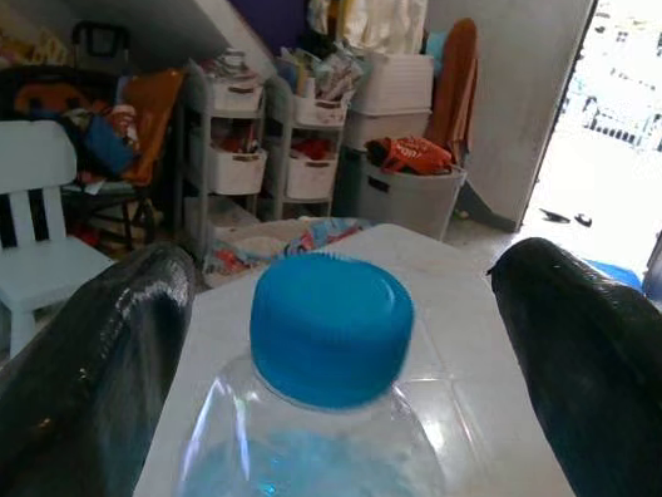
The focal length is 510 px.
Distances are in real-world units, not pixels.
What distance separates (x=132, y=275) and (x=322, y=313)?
0.100ft

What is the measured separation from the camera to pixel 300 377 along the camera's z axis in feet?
0.253

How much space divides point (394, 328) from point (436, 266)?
60.1cm

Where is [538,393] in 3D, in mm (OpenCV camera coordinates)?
(36, 25, 91)

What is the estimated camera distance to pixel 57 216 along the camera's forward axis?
1.372 meters

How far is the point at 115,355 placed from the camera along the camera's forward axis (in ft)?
0.220

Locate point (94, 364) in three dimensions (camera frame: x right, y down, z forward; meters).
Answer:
(-0.030, 0.015, 0.064)

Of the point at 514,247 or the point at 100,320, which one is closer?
the point at 100,320

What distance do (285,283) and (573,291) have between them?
45mm

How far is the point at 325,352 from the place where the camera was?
0.251 ft

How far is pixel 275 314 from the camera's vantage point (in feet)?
0.265

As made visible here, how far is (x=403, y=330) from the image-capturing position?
81 millimetres

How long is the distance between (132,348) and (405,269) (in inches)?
22.76

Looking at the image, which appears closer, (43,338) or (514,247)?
(43,338)

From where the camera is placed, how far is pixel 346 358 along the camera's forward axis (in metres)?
0.076

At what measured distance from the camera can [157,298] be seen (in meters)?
0.079
